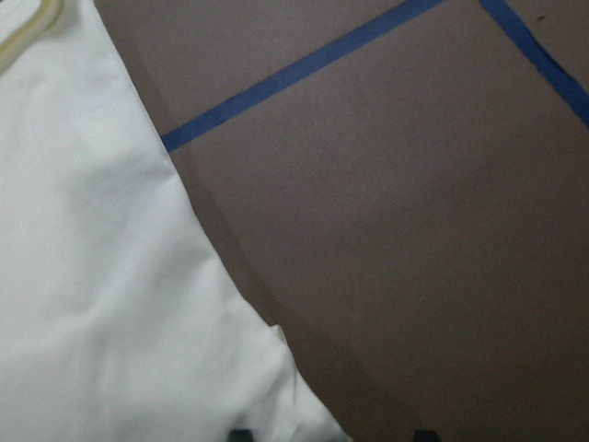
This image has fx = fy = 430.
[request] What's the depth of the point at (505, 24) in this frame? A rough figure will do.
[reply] around 20 centimeters
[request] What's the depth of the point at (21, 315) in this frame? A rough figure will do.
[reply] around 18 centimeters
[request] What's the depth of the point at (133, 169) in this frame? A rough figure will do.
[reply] around 19 centimeters
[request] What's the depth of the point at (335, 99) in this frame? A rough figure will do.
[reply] around 20 centimeters
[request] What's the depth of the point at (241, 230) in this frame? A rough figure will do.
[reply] around 19 centimeters
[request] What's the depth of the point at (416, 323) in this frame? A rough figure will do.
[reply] around 17 centimeters
